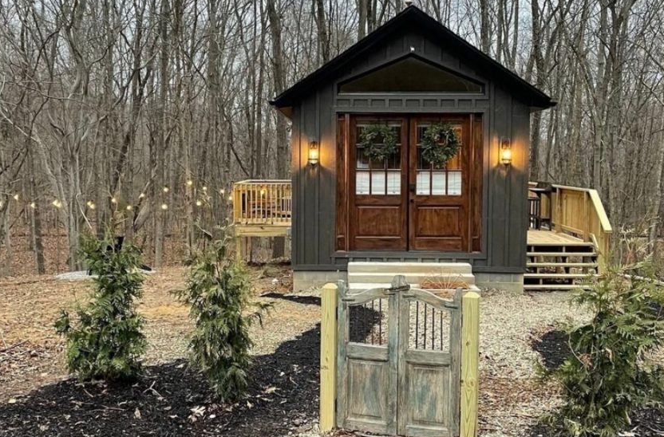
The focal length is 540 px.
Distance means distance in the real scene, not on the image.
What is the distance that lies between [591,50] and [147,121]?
15278mm

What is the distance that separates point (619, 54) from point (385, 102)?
9.10 meters

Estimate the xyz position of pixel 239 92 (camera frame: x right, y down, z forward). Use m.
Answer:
(-3.45, -4.66, 20.14)

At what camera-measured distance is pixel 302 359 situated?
531cm

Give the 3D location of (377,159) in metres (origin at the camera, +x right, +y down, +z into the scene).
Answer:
(0.73, -0.95, 8.67)

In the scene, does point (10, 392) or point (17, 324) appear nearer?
point (10, 392)

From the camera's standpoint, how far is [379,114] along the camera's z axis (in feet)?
28.3

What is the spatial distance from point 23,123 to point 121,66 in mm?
3099

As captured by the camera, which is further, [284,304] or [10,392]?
[284,304]

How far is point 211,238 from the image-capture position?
14.7 feet

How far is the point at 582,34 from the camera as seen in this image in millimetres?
15336

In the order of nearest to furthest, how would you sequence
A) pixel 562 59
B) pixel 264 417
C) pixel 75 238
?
pixel 264 417 < pixel 75 238 < pixel 562 59

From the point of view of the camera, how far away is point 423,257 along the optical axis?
8688 millimetres

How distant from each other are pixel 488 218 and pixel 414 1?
15.0m

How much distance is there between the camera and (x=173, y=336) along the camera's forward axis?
20.4 ft

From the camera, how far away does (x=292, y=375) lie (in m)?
4.85

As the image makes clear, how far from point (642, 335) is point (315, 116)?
6311mm

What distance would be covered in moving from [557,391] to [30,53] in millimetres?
14618

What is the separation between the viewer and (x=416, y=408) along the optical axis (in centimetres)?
359

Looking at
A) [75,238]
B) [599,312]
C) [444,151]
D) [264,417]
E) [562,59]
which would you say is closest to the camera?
[599,312]

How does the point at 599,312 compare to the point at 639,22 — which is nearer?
the point at 599,312

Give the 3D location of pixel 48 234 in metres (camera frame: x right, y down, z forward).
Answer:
(-11.65, 0.67, 22.30)

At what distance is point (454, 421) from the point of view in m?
3.56
